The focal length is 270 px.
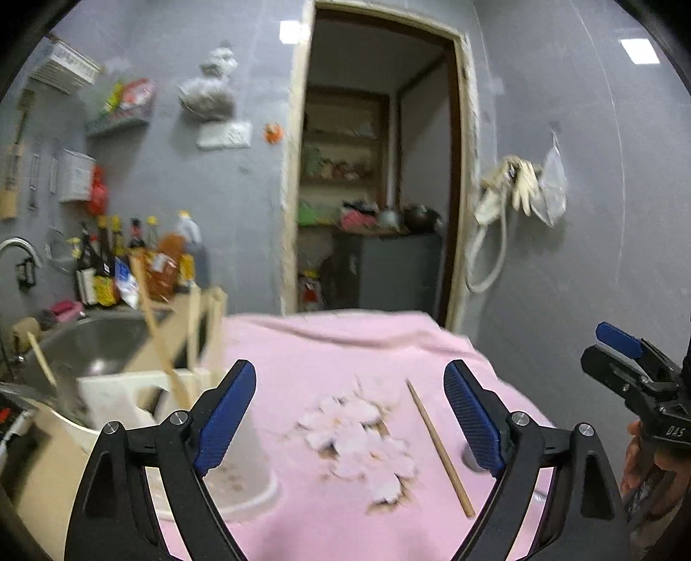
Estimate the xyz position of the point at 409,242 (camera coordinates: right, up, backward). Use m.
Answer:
(0.332, 0.260, -1.364)

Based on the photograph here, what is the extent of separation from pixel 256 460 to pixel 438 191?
1586 millimetres

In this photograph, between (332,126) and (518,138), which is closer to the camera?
(518,138)

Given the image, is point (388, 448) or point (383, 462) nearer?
point (383, 462)

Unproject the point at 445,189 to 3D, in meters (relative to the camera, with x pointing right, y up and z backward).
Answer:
(0.563, 0.579, -1.359)

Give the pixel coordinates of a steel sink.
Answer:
[99,345]

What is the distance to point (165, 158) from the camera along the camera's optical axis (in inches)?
25.46

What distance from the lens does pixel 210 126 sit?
65.4cm

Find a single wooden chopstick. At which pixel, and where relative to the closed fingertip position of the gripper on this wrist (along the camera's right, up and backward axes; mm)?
[439,445], offset (106, -143, -125)

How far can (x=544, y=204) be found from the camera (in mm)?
655

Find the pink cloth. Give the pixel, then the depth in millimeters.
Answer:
[346, 345], 477 millimeters

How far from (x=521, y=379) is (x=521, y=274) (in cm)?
41.6

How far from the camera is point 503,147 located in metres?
0.860

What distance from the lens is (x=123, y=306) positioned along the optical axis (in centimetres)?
57.0

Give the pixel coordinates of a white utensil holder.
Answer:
(130, 401)

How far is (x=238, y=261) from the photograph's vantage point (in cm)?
82.0

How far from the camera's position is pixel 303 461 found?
0.769ft

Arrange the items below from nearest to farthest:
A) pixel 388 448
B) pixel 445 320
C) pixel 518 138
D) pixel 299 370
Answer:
1. pixel 388 448
2. pixel 299 370
3. pixel 518 138
4. pixel 445 320

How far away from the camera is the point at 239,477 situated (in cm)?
15.0

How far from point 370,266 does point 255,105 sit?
35.88 inches

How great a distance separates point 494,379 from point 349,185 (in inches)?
80.60
